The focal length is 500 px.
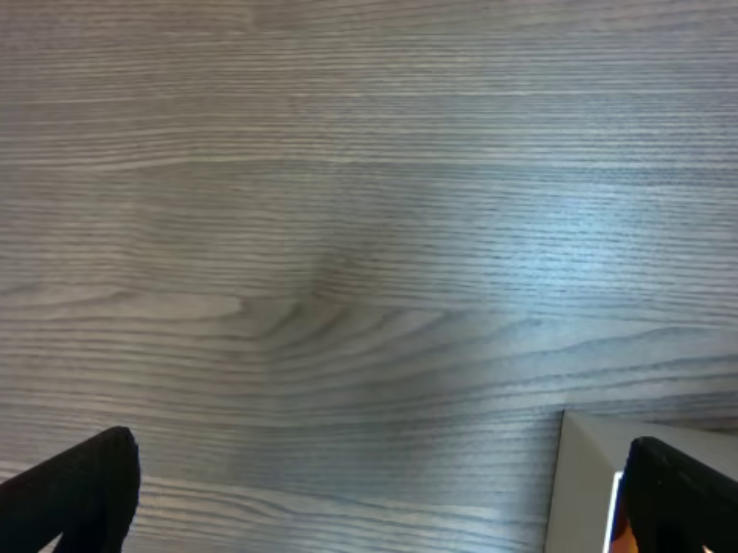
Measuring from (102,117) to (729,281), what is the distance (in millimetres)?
407

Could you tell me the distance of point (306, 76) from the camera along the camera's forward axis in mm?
317

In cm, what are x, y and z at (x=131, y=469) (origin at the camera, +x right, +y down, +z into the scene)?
(-4.4, 3.6, 9.4)

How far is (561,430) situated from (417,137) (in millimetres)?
198

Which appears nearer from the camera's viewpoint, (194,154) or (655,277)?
(655,277)

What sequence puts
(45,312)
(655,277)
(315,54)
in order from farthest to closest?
(45,312), (315,54), (655,277)

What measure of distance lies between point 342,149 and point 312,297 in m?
0.094

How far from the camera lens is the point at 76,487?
77mm

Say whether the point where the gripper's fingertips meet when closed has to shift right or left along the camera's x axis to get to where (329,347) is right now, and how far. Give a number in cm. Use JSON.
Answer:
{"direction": "left", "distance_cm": 2.7}

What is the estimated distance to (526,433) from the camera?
0.978 feet

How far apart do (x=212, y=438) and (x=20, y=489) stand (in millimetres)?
274

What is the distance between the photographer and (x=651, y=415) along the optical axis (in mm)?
287

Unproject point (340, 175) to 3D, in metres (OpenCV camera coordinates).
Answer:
(-0.018, -0.063, 0.314)

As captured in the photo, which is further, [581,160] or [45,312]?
[45,312]

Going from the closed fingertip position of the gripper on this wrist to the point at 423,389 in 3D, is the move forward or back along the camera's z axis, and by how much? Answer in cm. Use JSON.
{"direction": "forward", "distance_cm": 21.2}

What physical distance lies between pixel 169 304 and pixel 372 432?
0.156 meters

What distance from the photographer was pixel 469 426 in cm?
30.3

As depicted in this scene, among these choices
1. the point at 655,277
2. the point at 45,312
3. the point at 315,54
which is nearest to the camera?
the point at 655,277

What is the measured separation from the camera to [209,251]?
0.328m

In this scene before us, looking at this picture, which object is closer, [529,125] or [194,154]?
[529,125]

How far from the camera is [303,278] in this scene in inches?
12.53

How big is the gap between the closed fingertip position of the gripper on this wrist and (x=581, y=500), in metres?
0.192

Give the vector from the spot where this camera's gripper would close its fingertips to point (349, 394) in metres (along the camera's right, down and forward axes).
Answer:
(-0.014, 0.040, 0.219)

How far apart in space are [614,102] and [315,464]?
0.287 metres

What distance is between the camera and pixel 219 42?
1.069ft

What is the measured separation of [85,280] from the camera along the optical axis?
341mm

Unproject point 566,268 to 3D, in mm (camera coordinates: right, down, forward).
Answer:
(118, -5, 294)
